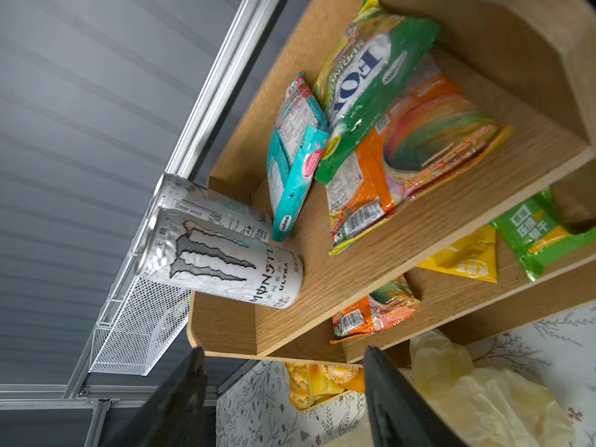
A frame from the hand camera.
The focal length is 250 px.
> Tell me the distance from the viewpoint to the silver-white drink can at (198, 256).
197mm
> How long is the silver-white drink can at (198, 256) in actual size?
139mm
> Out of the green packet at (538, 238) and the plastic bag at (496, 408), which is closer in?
The green packet
